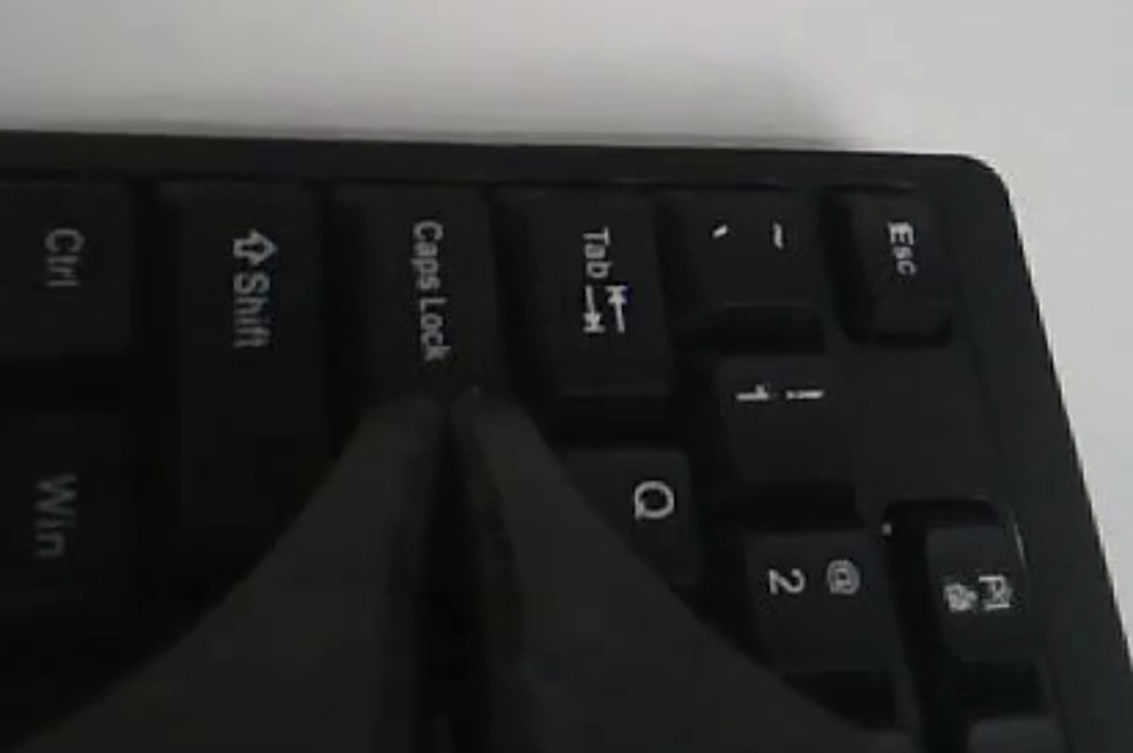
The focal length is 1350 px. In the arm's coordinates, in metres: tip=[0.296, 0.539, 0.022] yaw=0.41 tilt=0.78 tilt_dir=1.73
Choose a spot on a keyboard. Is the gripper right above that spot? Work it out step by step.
Keyboard: pixel (72, 364)
Going straight down, the gripper lands at: (370, 595)
Error right in the picture ≈ -0.033 m
Error up in the picture ≈ 0.019 m
Picture right, in the arm's axes = (cos(yaw), sin(yaw)) = (cos(0.41), sin(0.41)) = (0.917, 0.399)
Picture up, in the arm's axes = (-sin(yaw), cos(yaw)) = (-0.399, 0.917)
Move = error right × picture right + error up × picture up = -0.033 × (0.917, 0.399) + 0.019 × (-0.399, 0.917) = (-0.038, 0.004) m
Goal = tip + move = (0.296, 0.539) + (-0.038, 0.004) = (0.258, 0.543) m
Length of the move = √((-0.038)² + 0.004²) = 0.038 m
Lined up (within 0.02 m)? 0.038 ≥ 0.02, so no
